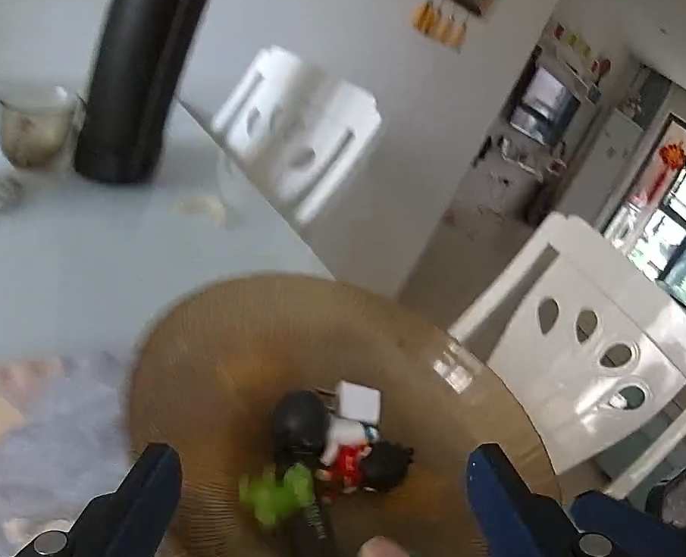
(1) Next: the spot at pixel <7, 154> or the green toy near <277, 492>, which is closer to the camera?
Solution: The green toy near <277, 492>
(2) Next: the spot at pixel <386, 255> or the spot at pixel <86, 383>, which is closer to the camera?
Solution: The spot at pixel <86, 383>
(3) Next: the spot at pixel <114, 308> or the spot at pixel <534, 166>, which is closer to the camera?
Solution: The spot at pixel <114, 308>
